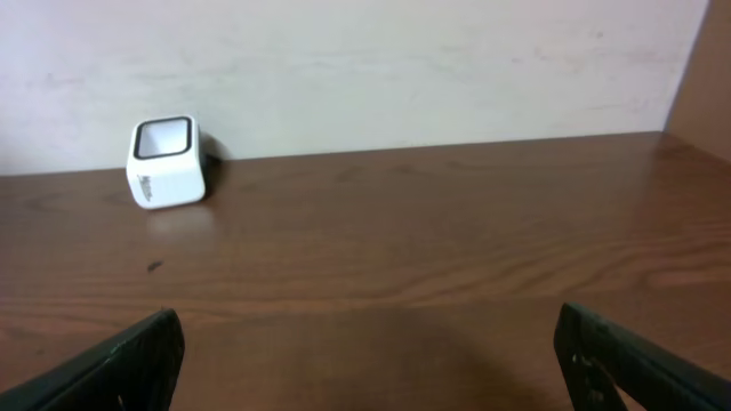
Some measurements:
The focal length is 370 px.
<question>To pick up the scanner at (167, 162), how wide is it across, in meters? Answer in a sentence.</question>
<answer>The scanner at (167, 162) is approximately 0.09 meters in width.</answer>
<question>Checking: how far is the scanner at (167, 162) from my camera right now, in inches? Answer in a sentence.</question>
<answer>In camera coordinates, the scanner at (167, 162) has a depth of 18 inches.</answer>
